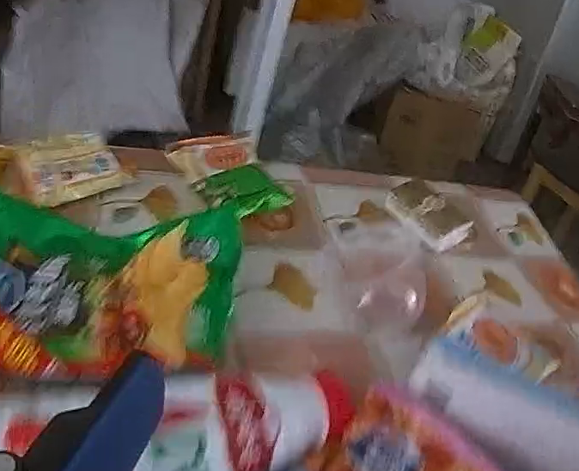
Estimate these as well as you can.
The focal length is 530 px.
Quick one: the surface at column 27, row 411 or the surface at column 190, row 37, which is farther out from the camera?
surface at column 190, row 37
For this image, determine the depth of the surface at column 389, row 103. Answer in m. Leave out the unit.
1.437
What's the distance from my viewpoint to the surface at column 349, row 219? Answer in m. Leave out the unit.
0.485
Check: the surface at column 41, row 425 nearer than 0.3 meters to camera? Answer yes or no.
Yes.
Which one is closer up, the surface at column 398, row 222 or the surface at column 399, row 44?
surface at column 398, row 222
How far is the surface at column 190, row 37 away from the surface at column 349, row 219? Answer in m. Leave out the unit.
1.078
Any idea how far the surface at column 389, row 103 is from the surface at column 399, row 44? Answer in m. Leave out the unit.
0.174
